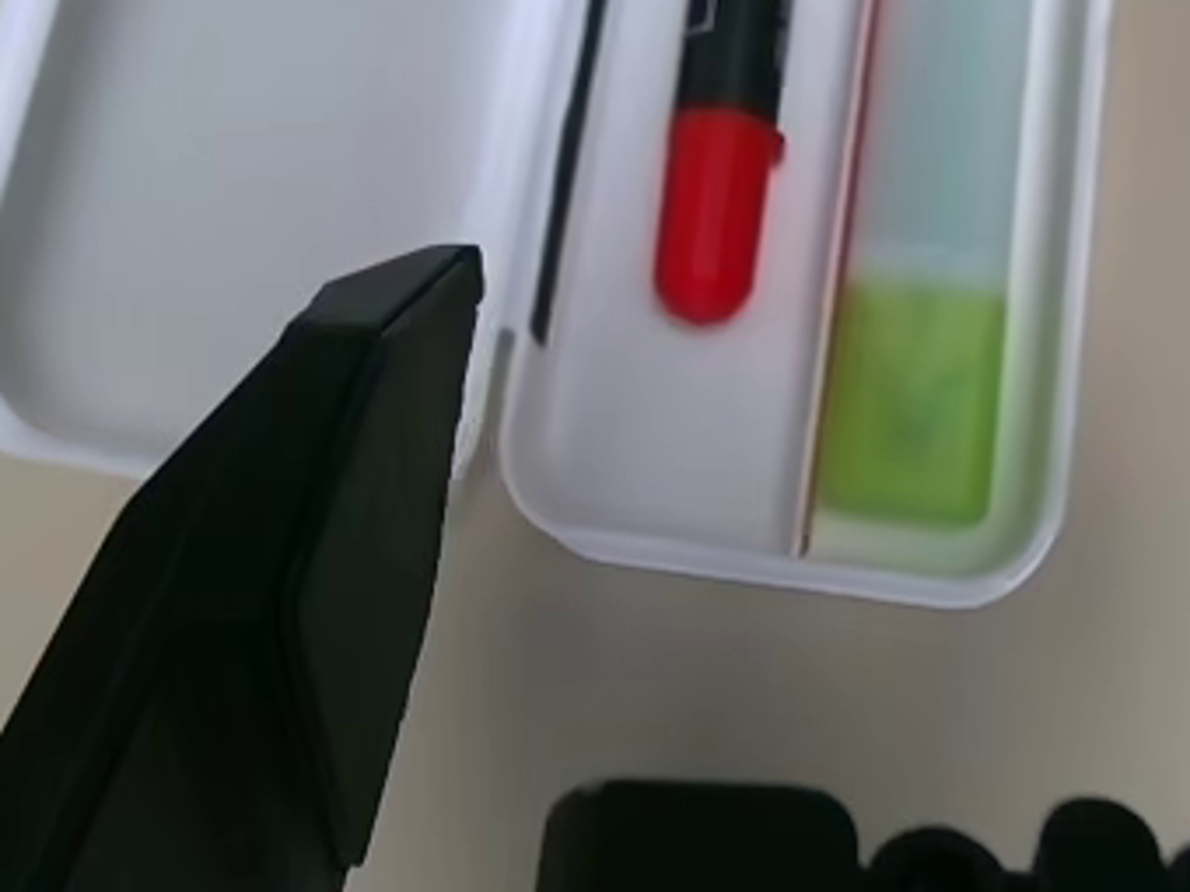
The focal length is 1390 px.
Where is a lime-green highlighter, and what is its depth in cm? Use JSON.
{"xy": [908, 421], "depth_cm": 20.8}
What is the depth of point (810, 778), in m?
0.202
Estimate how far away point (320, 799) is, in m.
0.085
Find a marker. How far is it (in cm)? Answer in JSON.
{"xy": [722, 148], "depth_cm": 22.1}
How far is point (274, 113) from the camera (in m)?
0.186
